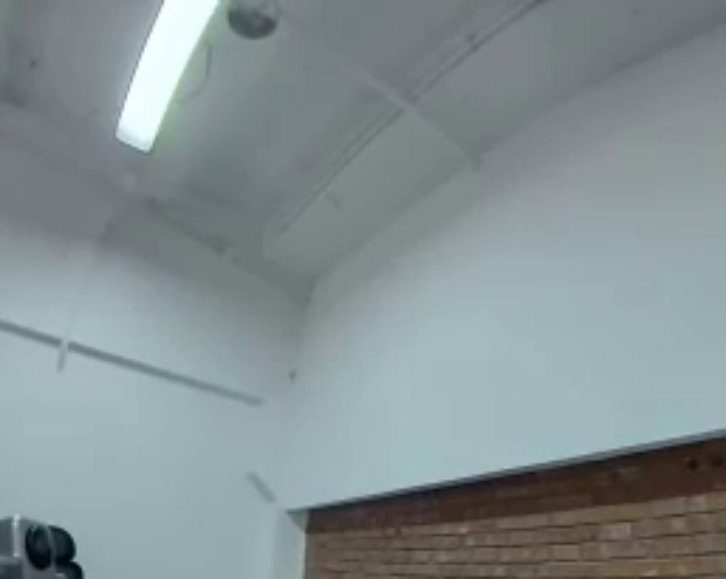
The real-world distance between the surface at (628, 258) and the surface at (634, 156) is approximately 0.47 m.
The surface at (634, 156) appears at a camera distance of 1.45 m.
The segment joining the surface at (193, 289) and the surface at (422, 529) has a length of 2.17 m.
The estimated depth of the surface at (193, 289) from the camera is 2.98 m.
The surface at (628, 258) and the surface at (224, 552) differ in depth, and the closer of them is the surface at (628, 258).
